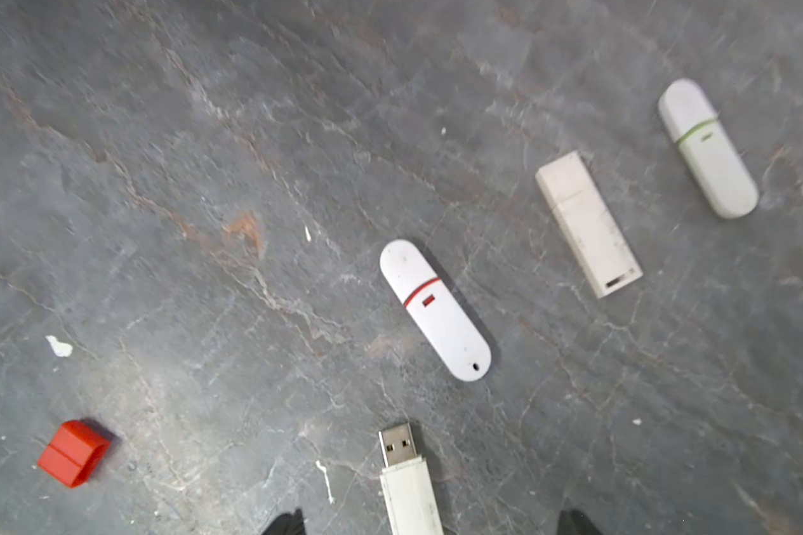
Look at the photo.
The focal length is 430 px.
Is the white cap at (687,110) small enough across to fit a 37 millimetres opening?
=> yes
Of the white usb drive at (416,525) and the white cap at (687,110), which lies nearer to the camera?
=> the white usb drive
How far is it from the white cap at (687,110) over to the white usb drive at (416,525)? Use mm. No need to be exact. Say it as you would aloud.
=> one hundred ninety-two millimetres
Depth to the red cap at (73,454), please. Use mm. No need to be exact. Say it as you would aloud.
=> one hundred fifty-five millimetres
